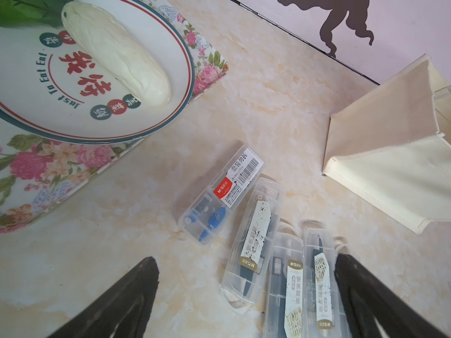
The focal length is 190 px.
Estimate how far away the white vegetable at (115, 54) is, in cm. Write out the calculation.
True span ≈ 4.1 cm
Opposite edges: (103, 67), (133, 37)
Span in pixels = sqrt((133 - 103)^2 + (67 - 37)^2) = 42 px
Distance = focal length * true span / span in pixels = 190 * 4.1 / 42 = 18.5 cm
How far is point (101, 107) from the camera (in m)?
0.203
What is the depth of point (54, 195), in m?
0.170
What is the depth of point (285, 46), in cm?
39.0
